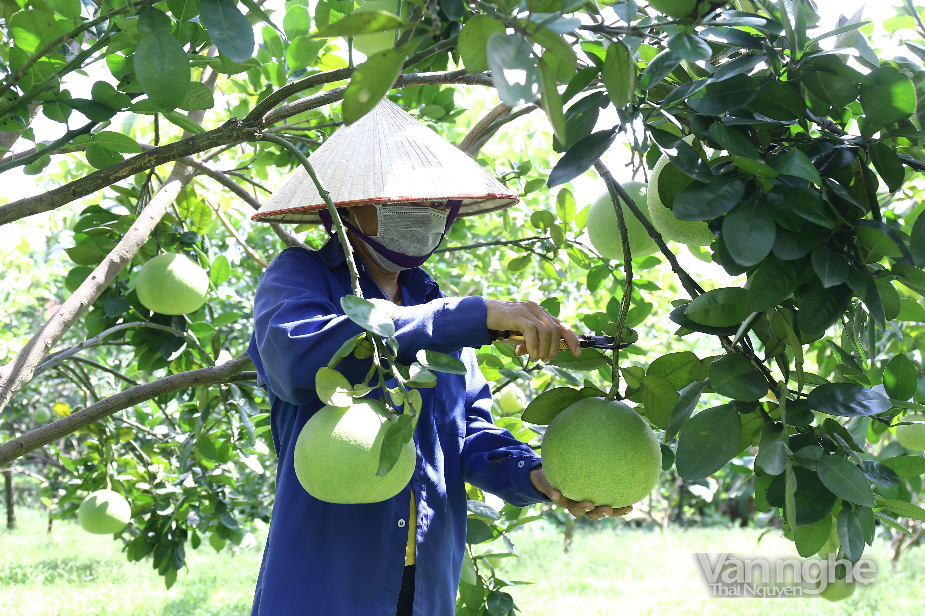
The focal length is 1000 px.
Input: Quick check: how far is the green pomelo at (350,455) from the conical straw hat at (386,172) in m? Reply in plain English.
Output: They're about 0.6m apart.
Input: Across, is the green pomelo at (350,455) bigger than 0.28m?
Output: no
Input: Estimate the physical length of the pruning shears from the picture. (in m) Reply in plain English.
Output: I'd say 0.2m.
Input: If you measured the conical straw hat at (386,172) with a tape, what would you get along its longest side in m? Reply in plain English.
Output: close to 0.4m
